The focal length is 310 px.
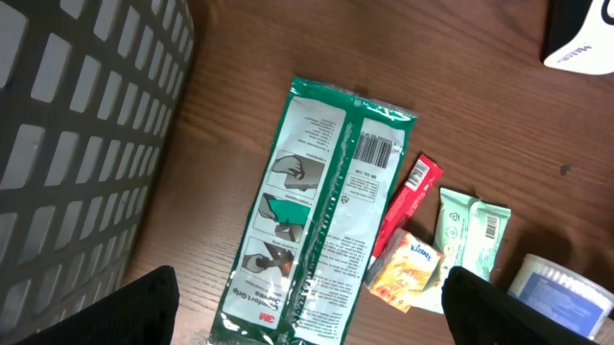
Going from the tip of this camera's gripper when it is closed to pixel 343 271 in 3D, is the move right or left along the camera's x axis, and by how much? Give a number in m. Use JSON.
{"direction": "right", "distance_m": 0.036}

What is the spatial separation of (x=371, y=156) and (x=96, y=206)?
0.24 metres

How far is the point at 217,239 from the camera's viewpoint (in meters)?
0.33

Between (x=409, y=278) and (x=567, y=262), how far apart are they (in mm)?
211

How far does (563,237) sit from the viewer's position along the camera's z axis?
1.201 ft

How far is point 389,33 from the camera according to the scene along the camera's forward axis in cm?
35.1

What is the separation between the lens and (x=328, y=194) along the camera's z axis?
0.32m

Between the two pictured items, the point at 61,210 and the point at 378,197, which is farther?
the point at 378,197

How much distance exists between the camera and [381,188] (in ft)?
1.07

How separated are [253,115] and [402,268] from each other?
223mm

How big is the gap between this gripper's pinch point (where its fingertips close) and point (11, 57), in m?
0.12

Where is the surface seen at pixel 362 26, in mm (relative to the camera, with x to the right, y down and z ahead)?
(59, -164, 348)

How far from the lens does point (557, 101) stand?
0.37 meters

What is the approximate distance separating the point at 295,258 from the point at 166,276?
9.35 inches

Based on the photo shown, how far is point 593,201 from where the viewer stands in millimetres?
370

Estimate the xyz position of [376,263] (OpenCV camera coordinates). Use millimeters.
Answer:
(70, 95, 326)

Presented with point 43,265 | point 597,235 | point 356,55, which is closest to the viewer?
point 43,265

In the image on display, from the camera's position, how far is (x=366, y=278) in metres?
0.33

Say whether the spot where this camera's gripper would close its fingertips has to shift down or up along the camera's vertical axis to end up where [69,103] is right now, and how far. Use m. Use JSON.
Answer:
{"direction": "up", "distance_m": 0.064}

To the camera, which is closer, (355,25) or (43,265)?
(43,265)

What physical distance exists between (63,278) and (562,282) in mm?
399

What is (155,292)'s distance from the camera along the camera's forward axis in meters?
0.08

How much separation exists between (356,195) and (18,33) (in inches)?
10.80

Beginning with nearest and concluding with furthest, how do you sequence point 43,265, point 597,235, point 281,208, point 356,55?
1. point 43,265
2. point 281,208
3. point 356,55
4. point 597,235

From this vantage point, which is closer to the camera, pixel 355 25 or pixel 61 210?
pixel 61 210

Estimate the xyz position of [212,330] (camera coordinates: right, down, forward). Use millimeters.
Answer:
(-103, 167, 328)

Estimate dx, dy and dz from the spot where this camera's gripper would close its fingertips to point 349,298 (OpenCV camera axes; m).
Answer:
(0.042, 0.097, 0.228)
